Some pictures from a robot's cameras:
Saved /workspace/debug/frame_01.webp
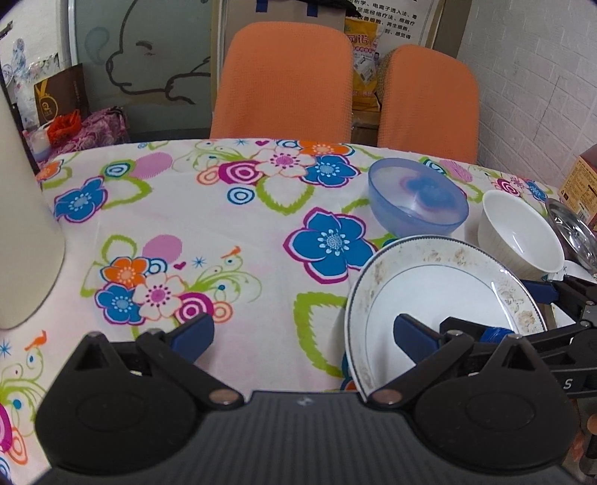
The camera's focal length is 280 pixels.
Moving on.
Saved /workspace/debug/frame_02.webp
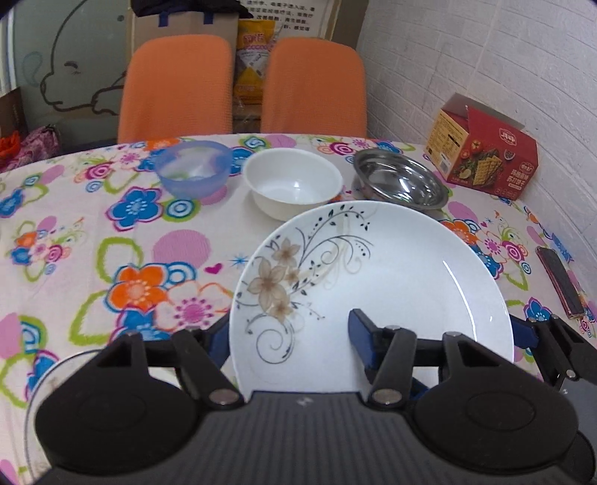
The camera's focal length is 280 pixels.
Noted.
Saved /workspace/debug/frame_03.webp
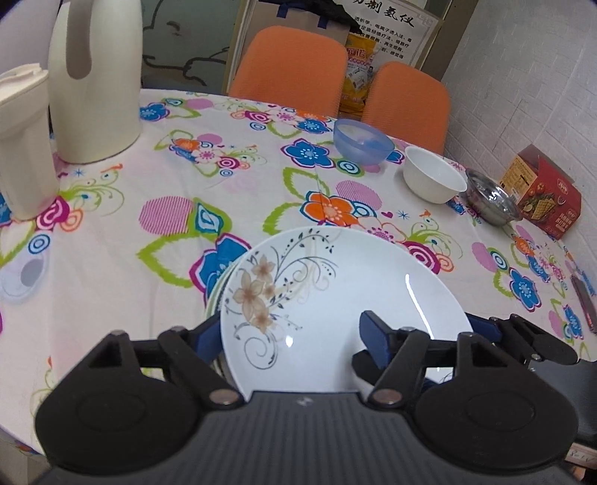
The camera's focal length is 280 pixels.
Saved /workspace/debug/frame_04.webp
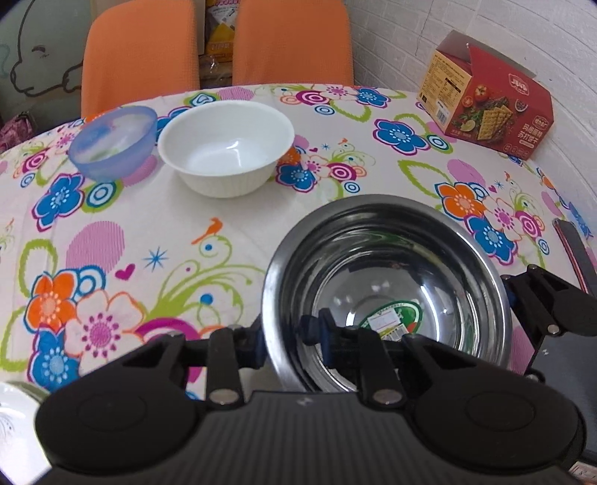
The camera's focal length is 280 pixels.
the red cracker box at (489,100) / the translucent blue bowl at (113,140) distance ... 19.9 inches
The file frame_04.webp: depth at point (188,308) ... 6.8 inches
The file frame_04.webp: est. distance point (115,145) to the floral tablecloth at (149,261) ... 6.9 inches
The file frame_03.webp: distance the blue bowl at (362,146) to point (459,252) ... 7.8 inches
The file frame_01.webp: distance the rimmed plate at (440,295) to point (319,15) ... 39.2 inches
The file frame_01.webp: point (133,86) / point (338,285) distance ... 55.7 inches
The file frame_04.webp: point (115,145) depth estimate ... 9.7 inches
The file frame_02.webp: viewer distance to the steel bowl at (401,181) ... 15.6 inches
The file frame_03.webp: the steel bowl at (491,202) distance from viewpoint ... 15.4 inches
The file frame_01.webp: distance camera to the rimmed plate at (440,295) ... 8.0 inches
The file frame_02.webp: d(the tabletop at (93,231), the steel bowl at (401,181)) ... 16.8 inches
